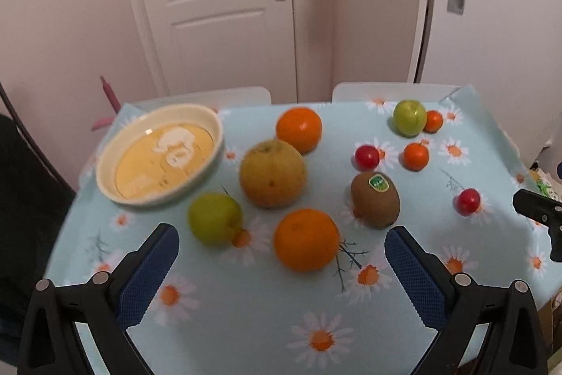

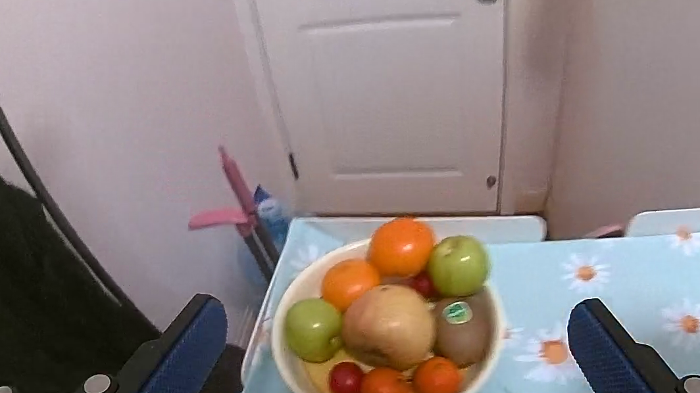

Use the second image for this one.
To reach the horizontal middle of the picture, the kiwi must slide left.
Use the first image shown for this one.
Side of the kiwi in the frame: right.
